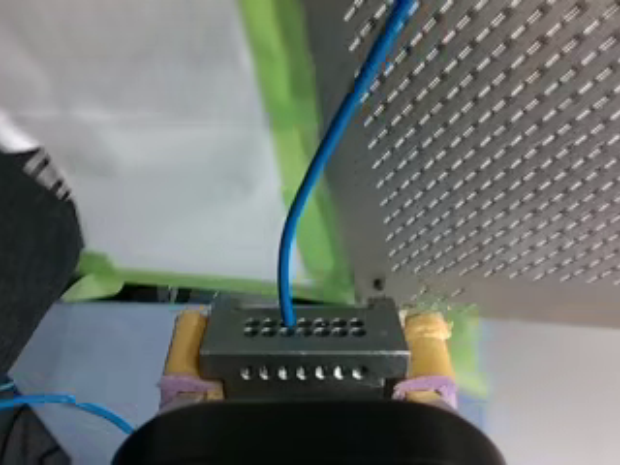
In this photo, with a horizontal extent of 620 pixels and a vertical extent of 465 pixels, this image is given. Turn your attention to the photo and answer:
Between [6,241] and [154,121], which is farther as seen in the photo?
[6,241]

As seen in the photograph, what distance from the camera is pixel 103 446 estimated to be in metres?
0.89

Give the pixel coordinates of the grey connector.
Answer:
(303, 330)

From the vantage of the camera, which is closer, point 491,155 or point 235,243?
point 491,155

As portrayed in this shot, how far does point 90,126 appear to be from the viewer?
1.766 ft

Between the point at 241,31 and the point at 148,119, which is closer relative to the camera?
the point at 241,31

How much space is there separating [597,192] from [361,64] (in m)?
0.19

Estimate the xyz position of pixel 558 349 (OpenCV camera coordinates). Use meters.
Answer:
(0.236, 0.111, 0.555)

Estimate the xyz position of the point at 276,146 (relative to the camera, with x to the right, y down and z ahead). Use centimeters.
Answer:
(-2.7, -6.9, 46.7)

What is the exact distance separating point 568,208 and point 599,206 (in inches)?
0.81

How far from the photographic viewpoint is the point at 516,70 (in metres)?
0.37

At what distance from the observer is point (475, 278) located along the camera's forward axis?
51.3 centimetres

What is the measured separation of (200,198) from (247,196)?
0.168 feet

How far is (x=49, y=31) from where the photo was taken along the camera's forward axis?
0.47m

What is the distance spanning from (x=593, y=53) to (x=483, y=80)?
64 millimetres

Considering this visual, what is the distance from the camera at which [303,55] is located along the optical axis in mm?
402

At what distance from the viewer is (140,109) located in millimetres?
493

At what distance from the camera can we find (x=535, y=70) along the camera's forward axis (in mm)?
368
